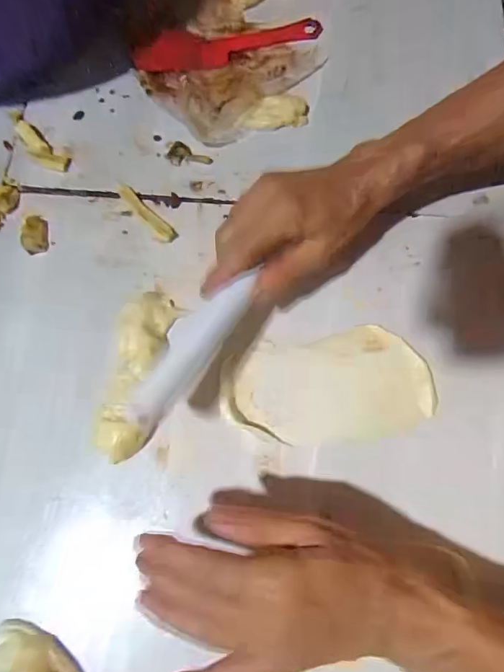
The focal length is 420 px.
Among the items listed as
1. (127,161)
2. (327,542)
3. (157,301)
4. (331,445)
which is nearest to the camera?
(327,542)

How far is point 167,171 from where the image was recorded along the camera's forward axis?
40.4cm

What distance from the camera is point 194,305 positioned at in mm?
371

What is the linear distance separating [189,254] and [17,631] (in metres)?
0.316

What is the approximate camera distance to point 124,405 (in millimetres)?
333

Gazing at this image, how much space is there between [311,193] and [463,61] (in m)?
0.287

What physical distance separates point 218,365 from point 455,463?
0.656ft

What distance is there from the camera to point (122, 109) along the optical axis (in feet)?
1.430

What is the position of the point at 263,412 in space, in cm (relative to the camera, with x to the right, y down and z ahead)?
(0.9, 6.2, 33.6)

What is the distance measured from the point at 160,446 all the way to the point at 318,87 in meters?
0.406

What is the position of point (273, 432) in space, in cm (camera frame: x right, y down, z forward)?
(1.7, 7.7, 33.3)

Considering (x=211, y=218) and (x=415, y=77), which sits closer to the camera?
(x=211, y=218)

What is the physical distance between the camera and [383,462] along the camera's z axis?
1.077 feet

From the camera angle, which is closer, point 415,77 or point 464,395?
point 464,395

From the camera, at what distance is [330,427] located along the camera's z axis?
334mm

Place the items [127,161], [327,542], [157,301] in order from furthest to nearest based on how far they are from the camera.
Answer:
[127,161] > [157,301] > [327,542]

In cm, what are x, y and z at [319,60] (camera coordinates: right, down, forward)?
(6.9, -28.2, 43.8)

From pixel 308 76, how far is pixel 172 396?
362mm

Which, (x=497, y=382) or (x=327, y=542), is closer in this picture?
(x=327, y=542)

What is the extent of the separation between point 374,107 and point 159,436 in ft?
1.391

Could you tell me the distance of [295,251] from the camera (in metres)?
0.306

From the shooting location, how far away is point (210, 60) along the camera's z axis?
1.470 ft

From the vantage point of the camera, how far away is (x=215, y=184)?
404 millimetres
